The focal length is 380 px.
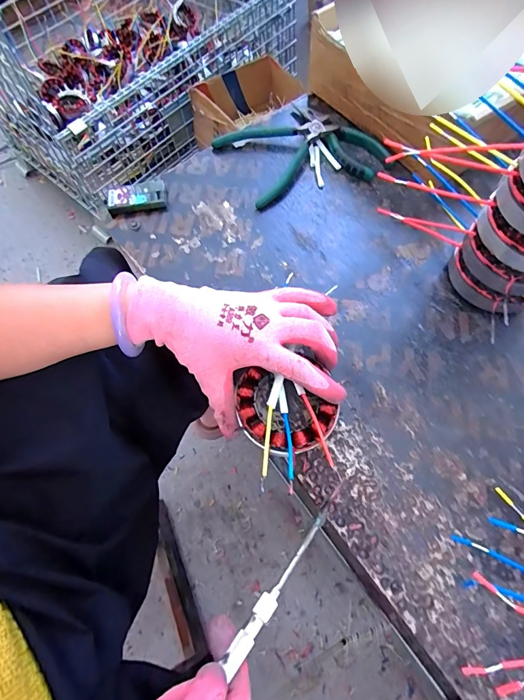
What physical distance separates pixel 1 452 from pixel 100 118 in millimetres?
820

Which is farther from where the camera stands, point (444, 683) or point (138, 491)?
point (444, 683)

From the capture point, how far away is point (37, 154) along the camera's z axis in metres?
1.089

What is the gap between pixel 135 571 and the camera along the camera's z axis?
44.9 centimetres

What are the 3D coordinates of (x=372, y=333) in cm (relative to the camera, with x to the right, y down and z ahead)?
(10.9, -1.7, 37.9)

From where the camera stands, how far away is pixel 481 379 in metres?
0.356

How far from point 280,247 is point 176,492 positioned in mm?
643

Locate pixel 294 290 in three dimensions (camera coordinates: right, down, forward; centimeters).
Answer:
(2.9, -5.2, 33.2)

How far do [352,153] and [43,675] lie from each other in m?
0.608

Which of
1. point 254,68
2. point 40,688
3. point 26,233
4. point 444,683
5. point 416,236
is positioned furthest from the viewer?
point 26,233

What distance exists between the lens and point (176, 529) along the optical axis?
32.71 inches

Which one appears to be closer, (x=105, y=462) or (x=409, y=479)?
(x=409, y=479)

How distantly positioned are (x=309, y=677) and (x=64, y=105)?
146.1 centimetres

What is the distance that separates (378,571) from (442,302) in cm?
25.4

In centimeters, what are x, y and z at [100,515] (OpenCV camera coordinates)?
(-16.5, 16.9, 40.1)

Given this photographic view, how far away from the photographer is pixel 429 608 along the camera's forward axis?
0.293 metres

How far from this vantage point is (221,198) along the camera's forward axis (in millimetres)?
446

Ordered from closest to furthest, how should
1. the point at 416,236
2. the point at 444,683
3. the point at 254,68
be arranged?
the point at 416,236
the point at 444,683
the point at 254,68

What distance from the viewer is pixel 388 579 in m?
0.300

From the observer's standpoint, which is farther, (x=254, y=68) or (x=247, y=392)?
(x=254, y=68)

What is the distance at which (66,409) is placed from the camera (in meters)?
0.354

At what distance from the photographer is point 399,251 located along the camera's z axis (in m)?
0.414

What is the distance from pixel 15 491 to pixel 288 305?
11.38 inches
